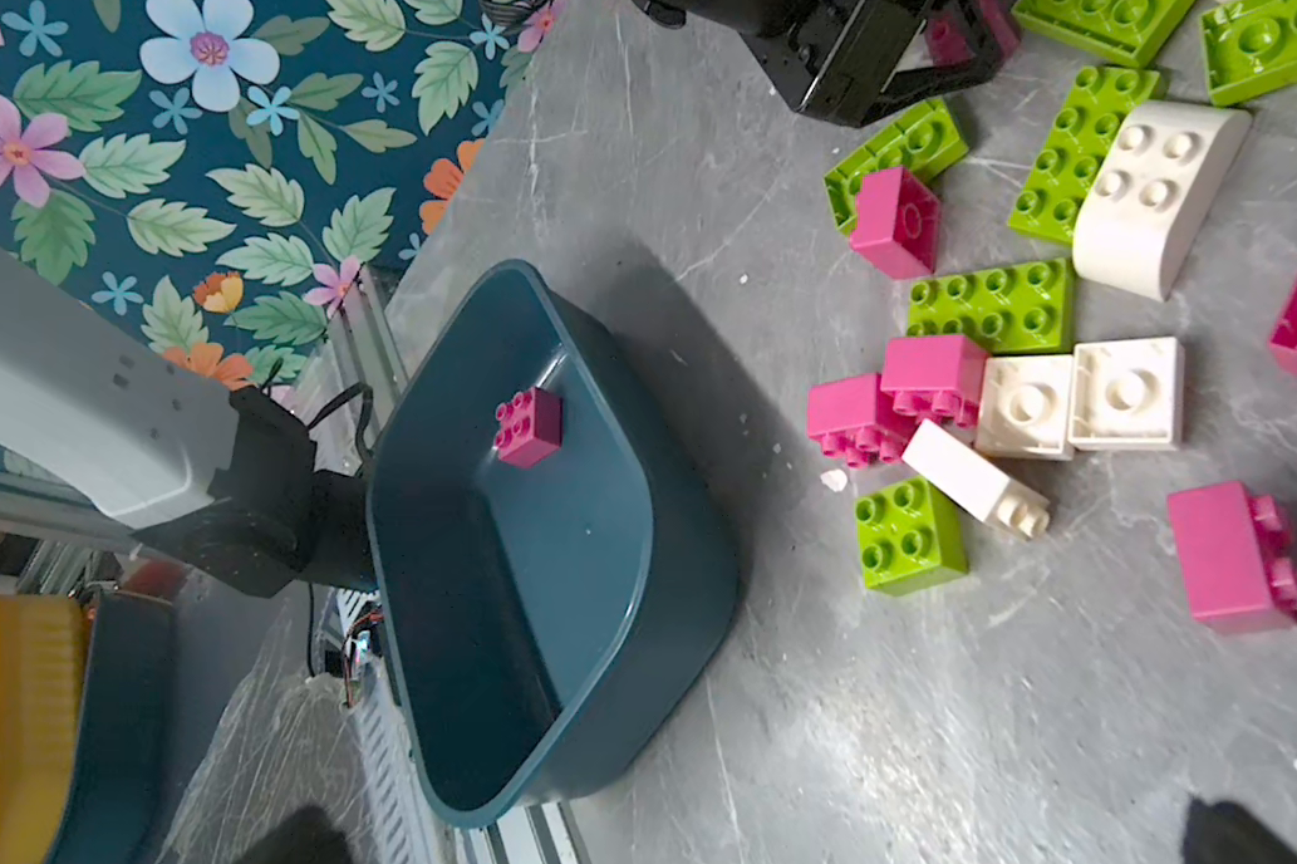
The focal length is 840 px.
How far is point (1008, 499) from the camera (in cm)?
26.5
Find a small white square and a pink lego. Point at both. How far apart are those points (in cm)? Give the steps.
Small white square: pixel (1124, 403), depth ≈ 26.9 cm
Pink lego: pixel (1242, 575), depth ≈ 21.2 cm
Offset across the image ≈ 3.8 cm
Depth offset = 26.9 − 21.2 = 5.7 cm
Total distance = √(offset across the image² + depth offset²) = √(3.8² + 5.7²) = 6.9 cm
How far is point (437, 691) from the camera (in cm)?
38.9
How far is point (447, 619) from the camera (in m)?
0.429
